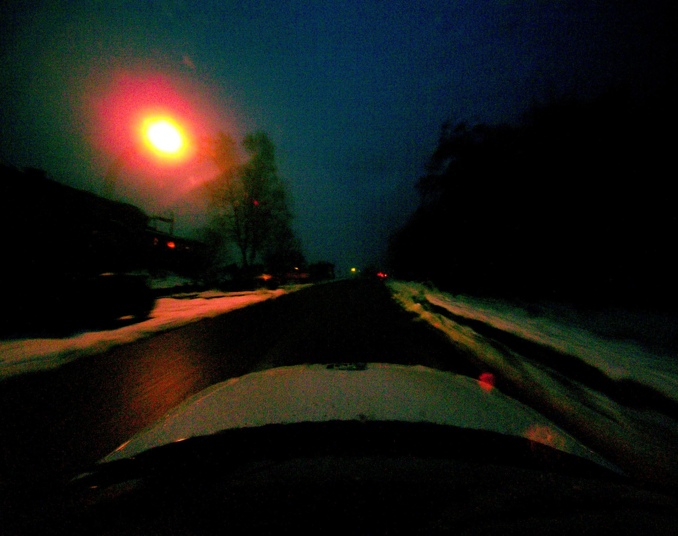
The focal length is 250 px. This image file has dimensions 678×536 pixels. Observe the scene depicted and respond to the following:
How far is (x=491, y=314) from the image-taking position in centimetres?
678

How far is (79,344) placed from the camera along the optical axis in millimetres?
4997

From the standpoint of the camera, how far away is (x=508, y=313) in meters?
6.89

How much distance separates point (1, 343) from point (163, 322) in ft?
9.47

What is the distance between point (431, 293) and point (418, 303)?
3858 millimetres

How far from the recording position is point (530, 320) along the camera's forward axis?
6.09m

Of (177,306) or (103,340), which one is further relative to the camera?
(177,306)

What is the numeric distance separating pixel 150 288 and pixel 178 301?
20.0 feet

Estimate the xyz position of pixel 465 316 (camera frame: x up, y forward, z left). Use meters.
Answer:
(-1.42, 7.27, -3.50)

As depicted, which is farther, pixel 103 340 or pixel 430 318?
pixel 430 318

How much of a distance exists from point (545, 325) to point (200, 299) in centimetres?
1440

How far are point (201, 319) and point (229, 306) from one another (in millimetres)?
2349

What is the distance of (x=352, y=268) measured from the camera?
63.8 meters

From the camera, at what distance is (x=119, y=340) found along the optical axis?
211 inches

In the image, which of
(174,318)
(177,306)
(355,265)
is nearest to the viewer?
(174,318)

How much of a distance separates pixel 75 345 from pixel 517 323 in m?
9.15

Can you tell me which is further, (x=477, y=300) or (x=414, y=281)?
(x=414, y=281)

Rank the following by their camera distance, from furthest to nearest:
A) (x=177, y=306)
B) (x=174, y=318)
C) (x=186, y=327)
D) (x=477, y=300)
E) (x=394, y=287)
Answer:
(x=394, y=287) → (x=477, y=300) → (x=177, y=306) → (x=174, y=318) → (x=186, y=327)

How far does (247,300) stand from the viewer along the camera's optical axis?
12098 mm

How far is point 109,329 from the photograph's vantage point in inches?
250

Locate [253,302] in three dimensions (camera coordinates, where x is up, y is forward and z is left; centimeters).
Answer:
(-163, 1162, 411)

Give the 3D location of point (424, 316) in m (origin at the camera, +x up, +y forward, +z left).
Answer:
(-1.46, 7.54, -2.41)

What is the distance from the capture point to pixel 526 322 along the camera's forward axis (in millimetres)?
5700
